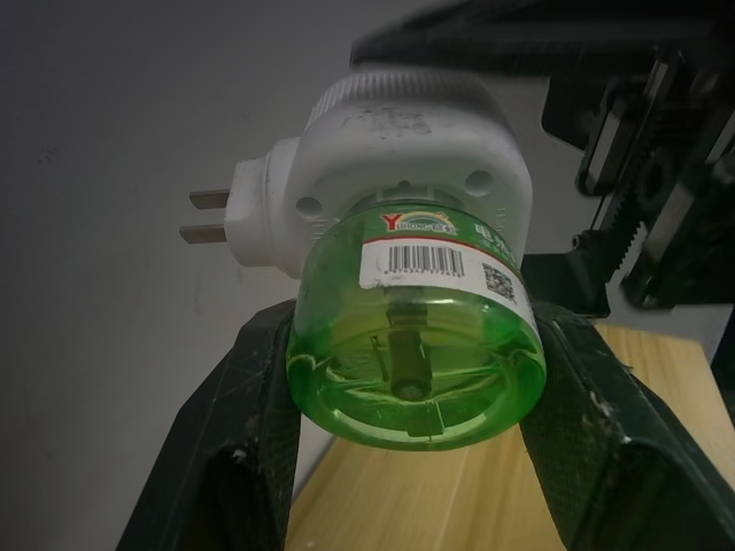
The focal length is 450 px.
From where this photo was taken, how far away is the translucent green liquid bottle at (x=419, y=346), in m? Estimated at 0.066 metres.
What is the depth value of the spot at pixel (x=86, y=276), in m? Close to 0.278 metres.
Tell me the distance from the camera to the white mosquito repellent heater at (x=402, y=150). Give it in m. Close to 0.082 metres.
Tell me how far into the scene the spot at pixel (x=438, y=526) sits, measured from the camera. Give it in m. Roughly 0.368 metres from the viewpoint.
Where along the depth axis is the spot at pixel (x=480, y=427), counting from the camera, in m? Its depth is about 0.077 metres.
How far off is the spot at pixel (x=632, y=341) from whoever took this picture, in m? Close to 0.551 metres.
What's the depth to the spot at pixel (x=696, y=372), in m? Roughly 0.499 metres.
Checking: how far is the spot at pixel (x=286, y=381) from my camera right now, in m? Approximately 0.072 metres.
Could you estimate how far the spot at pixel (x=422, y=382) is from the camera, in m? It's roughly 0.071 metres from the lens.
